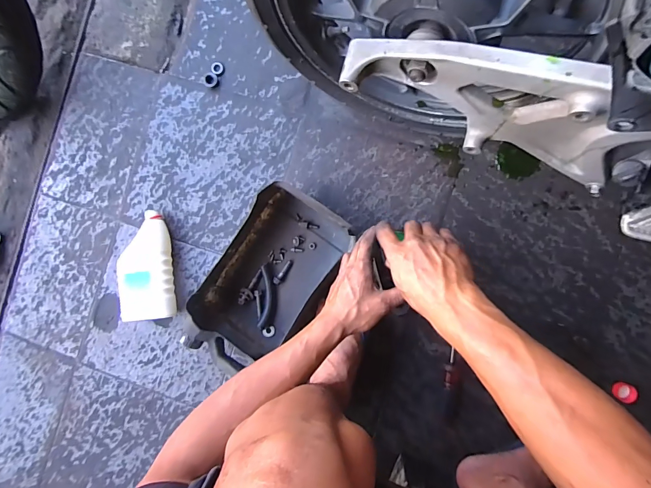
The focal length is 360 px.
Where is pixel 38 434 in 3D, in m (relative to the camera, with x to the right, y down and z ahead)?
(-0.570, 0.378, 0.717)

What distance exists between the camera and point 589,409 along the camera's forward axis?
272 mm

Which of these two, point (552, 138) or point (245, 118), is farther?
point (245, 118)

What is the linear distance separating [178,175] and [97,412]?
48.9cm

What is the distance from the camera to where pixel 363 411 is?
64.8cm

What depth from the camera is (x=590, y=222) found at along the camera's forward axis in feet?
2.00

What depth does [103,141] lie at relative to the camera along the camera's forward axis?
704 millimetres

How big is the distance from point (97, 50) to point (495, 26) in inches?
28.66

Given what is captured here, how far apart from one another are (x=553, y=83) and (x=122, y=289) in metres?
0.70

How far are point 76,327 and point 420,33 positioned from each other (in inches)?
30.92

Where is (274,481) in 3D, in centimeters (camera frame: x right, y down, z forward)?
(-3.0, 13.9, 21.2)

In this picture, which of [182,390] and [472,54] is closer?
[472,54]

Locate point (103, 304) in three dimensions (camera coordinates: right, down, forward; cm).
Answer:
(-43.5, 11.8, 70.5)

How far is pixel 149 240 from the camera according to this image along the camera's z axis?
64.2cm

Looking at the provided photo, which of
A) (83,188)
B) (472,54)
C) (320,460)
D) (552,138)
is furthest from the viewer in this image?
(83,188)

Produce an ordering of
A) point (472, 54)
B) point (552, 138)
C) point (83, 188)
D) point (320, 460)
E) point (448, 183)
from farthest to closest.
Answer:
point (83, 188)
point (448, 183)
point (552, 138)
point (472, 54)
point (320, 460)

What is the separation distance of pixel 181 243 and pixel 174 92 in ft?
0.94

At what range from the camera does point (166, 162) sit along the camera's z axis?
0.69m

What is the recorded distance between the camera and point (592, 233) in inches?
23.91

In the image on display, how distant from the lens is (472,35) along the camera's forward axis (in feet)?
1.25

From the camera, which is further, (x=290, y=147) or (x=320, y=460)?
(x=290, y=147)

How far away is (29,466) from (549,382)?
3.083 feet

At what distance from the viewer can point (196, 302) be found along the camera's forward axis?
2.125 ft
